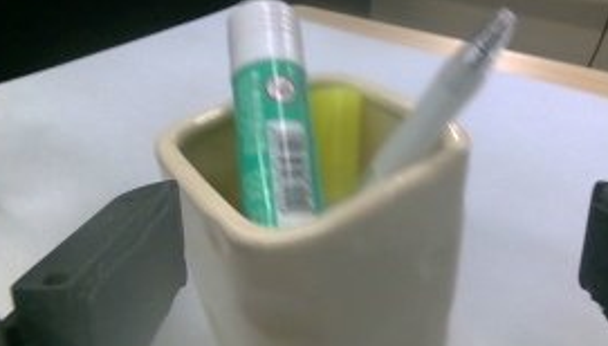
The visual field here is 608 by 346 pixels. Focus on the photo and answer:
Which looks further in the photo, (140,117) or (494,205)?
(140,117)

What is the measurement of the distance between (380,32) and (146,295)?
559 mm

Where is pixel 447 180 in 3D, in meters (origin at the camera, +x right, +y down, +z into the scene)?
(0.041, 0.002, 0.137)

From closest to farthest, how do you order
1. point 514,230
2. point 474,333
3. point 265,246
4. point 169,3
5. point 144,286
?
point 144,286
point 265,246
point 474,333
point 514,230
point 169,3

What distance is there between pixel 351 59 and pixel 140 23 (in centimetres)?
56.0

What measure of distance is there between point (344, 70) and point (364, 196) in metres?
0.350

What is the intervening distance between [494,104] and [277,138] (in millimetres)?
287

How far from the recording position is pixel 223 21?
0.615 metres

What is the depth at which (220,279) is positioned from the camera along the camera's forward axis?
0.453 ft

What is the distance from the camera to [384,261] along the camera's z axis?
134 mm

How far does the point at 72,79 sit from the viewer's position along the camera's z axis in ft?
1.628

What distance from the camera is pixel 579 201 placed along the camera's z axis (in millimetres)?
276

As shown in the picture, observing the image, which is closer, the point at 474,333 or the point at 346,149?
the point at 346,149

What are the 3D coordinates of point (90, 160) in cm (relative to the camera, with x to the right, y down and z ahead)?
(-15.3, -0.9, 36.3)

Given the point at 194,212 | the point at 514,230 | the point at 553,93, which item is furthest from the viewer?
the point at 553,93

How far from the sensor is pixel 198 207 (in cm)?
13.1

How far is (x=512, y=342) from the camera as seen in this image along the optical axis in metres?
0.206

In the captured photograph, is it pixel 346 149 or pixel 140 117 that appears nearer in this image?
pixel 346 149

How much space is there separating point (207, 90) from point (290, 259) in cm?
35.1

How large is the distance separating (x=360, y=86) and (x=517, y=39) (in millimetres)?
1476

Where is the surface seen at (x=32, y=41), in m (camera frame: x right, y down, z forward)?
(-0.416, -0.202, 0.776)

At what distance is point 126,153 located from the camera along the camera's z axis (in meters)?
0.366

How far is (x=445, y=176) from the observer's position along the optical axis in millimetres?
135
